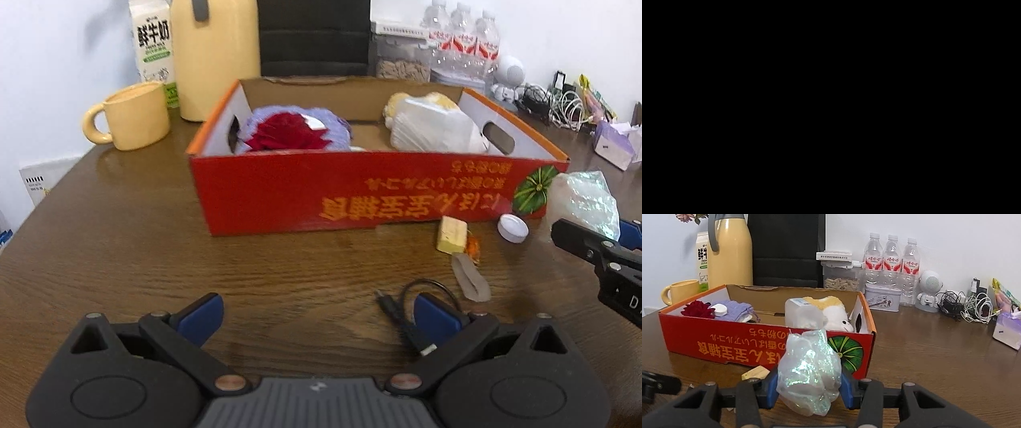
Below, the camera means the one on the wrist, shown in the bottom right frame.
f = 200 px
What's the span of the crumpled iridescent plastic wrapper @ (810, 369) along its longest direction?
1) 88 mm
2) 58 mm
2
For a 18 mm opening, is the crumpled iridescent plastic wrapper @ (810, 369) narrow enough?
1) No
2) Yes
1
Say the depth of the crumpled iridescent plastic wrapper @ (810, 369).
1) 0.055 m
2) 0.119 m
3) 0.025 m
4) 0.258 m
2
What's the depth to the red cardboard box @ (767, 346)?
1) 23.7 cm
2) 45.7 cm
1
